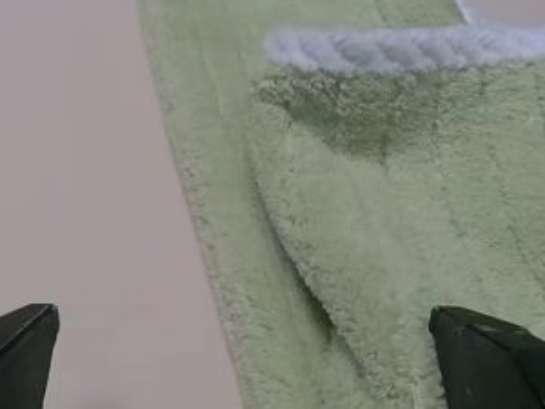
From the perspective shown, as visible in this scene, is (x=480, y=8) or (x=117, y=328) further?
(x=480, y=8)

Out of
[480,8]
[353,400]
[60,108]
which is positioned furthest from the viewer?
[480,8]

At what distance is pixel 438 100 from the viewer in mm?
166

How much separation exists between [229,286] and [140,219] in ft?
0.10

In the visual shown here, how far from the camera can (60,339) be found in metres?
0.15

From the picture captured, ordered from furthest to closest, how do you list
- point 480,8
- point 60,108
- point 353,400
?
point 480,8 > point 60,108 > point 353,400

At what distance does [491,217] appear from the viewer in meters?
0.16

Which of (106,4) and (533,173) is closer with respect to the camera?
(533,173)

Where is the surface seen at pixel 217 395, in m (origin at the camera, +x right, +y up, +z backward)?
(-0.012, -0.040, -0.148)

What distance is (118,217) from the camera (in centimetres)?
17.4

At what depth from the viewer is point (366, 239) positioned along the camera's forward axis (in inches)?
5.96

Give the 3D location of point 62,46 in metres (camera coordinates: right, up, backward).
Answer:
(-0.063, 0.048, -0.213)

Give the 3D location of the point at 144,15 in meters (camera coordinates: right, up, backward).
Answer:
(-0.040, 0.059, -0.225)

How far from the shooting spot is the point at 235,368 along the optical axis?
0.15 m

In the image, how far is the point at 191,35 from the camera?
21.6cm

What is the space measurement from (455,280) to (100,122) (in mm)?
103

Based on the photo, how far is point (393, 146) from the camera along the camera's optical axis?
16.6 centimetres

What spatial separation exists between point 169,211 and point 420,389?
0.08 m

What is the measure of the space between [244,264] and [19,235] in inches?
2.13

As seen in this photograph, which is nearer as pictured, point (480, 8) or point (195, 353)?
point (195, 353)

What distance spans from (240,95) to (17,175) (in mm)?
64

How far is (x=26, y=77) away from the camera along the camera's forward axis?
0.20 metres

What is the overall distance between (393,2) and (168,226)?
11.3 centimetres
